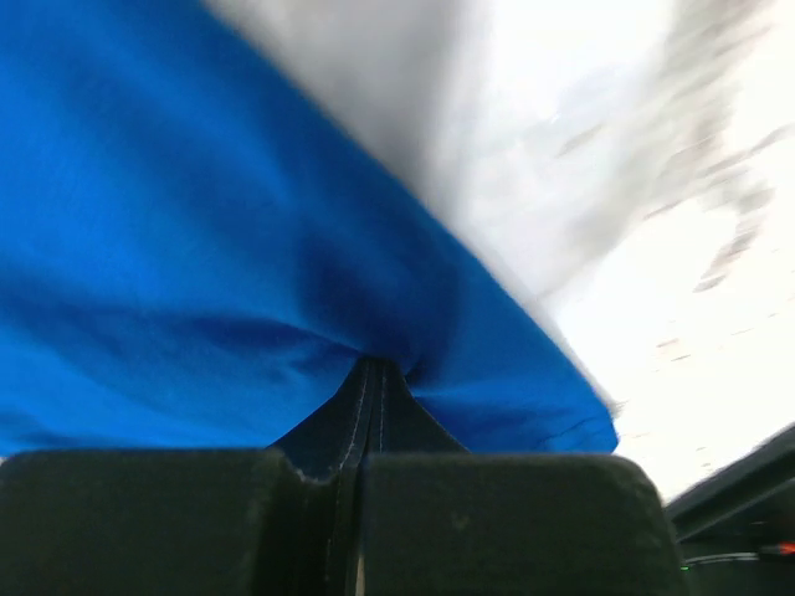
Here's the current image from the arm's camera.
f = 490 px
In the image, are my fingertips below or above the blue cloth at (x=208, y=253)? below
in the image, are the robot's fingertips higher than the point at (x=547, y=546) yes
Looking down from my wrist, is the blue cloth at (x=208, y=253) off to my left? yes
